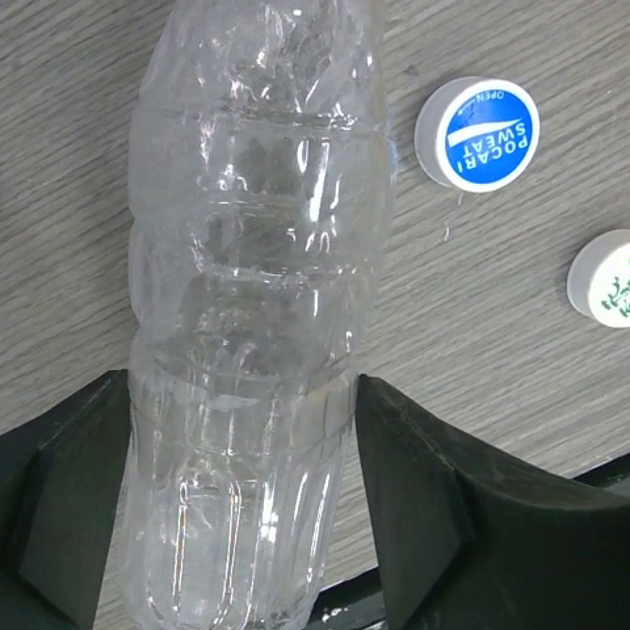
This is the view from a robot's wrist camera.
Q1. Taking x to grow rightward, would the offset dx = x_object - x_centre for the white cap at [624, 274] be negative or positive?
A1. Positive.

Q2. Assuming identical actual sizes, which would cover fewer pixels: the white cap at [624, 274] or the squarish bottle at [260, 141]?
A2. The white cap.

Q3. If the photo is rotated 180 degrees, on which side of the squarish bottle at [260, 141] does the white cap at [624, 274] appear, right or left?
A3. Left.

Q4. Suppose scene points in front of the lens get negative z values. Which object's z is the minimum of the two, the white cap at [624, 274] or the squarish bottle at [260, 141]?
A4. The white cap.

Q5. If your eyes travel down the frame, which of the squarish bottle at [260, 141] or the white cap at [624, 274] is the final one they meet?
A5. The white cap.

